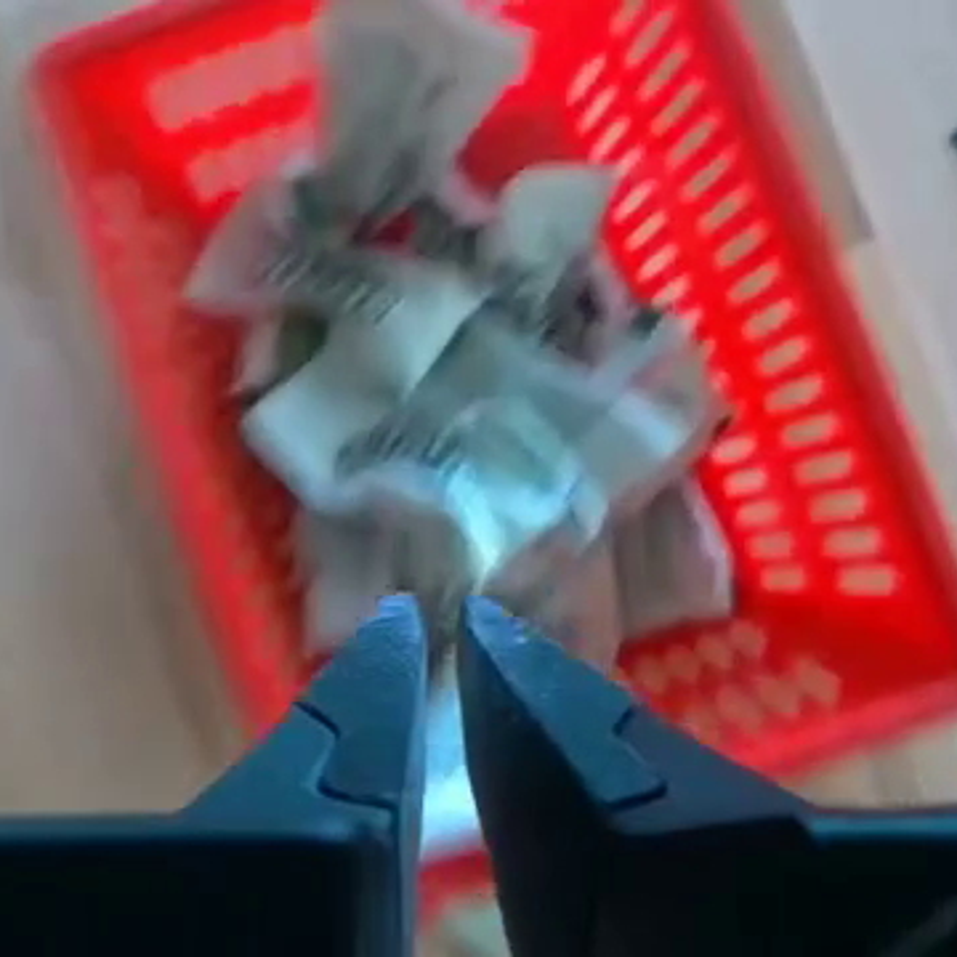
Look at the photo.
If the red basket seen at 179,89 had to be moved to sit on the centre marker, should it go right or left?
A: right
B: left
A
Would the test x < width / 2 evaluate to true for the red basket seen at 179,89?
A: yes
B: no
A
